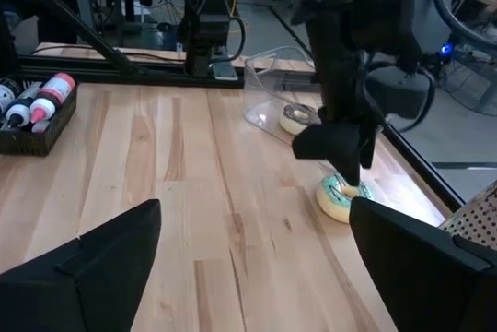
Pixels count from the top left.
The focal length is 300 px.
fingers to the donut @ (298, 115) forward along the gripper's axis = 43.1 cm
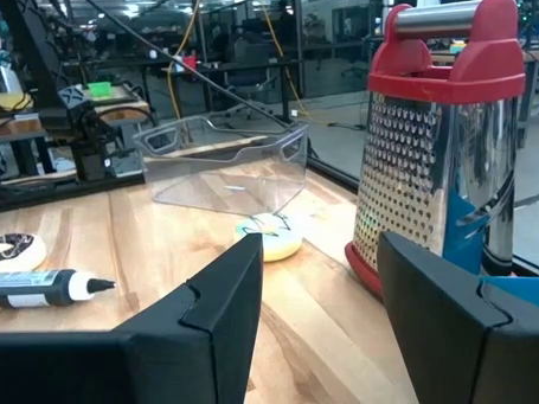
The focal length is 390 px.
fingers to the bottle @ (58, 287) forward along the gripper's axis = 21.4 cm
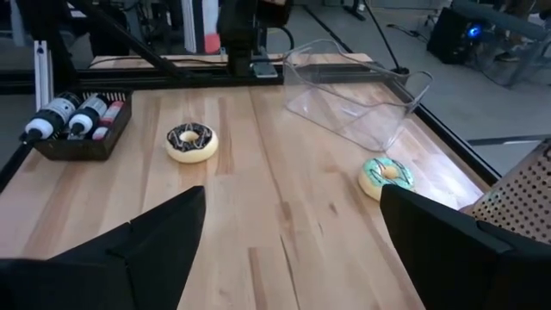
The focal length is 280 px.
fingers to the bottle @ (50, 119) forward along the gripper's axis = 29.4 cm
